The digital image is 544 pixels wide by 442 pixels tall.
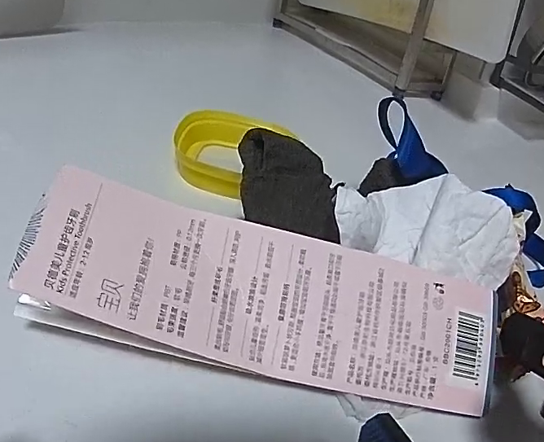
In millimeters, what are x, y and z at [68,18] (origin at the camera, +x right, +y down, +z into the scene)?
(-201, -219, 463)

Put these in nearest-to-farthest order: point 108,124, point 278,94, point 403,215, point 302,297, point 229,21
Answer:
point 302,297
point 403,215
point 108,124
point 278,94
point 229,21

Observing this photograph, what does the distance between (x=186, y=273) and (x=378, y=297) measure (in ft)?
0.240

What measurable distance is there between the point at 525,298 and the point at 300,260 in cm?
11.0

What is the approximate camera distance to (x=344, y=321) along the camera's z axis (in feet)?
0.585

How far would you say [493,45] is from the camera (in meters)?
0.410

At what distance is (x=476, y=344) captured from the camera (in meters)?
0.190

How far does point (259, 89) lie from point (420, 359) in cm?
28.8

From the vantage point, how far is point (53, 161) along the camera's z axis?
0.254 meters

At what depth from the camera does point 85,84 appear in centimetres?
34.7

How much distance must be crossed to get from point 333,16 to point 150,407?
535mm

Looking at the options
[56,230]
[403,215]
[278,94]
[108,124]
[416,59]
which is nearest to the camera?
[56,230]

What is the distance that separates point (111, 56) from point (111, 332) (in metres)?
0.311

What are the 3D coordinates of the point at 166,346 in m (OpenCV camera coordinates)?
(-0.034, 0.041, 0.159)

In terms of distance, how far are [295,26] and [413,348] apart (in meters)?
0.495

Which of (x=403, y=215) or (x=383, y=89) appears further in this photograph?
(x=383, y=89)

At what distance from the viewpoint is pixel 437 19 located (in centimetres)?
44.1

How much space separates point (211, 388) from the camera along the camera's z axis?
0.543ft

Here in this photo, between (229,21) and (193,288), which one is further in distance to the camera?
(229,21)

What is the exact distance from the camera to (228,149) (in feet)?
0.999

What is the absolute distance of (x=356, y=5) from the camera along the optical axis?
20.20 inches

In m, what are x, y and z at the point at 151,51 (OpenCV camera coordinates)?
(-0.105, -0.159, 0.436)

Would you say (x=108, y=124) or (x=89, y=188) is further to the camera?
(x=108, y=124)
